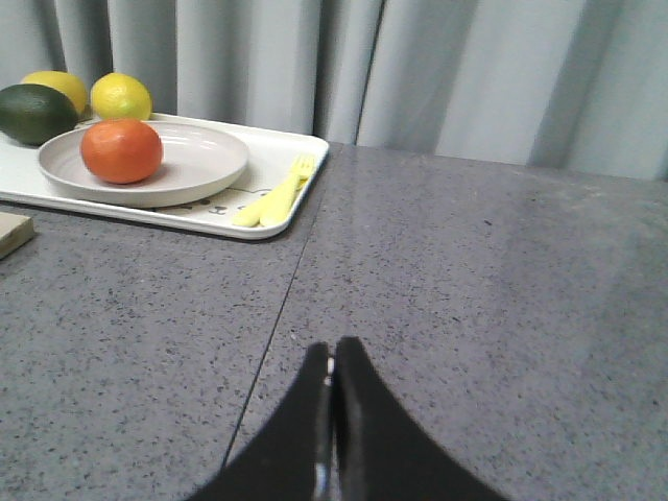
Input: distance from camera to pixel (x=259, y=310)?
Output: Somewhere near 0.349 m.
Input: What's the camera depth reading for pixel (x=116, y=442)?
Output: That's 0.249 m.
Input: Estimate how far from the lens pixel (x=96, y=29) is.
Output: It's 0.703 m away.
